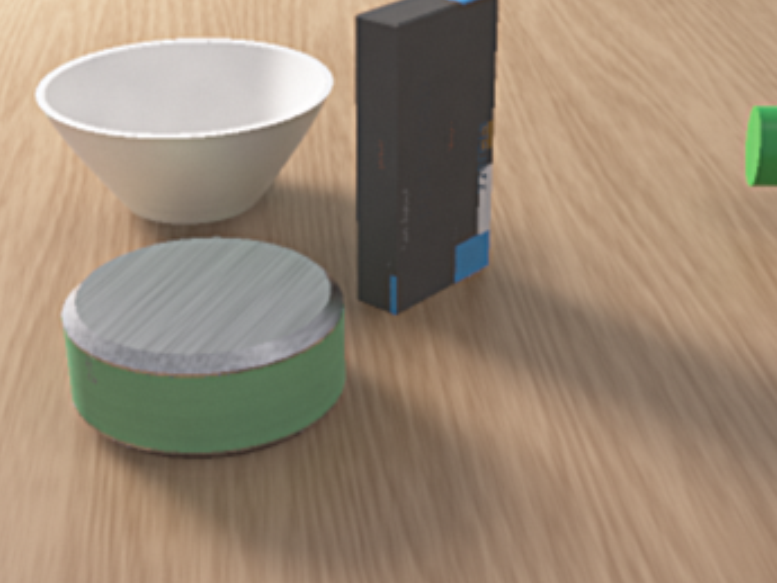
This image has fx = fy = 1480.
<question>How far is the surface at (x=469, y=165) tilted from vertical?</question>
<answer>Around 0°.</answer>
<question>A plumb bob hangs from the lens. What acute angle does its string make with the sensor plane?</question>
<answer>Around 27°.</answer>
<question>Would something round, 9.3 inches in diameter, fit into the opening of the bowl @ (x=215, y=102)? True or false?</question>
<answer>False.</answer>
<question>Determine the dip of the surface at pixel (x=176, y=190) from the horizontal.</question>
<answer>Around 56°.</answer>
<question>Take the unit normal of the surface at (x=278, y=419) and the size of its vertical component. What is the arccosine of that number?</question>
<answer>Around 90°.</answer>
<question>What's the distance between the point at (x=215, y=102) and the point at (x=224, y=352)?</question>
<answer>Around 9.2 inches.</answer>
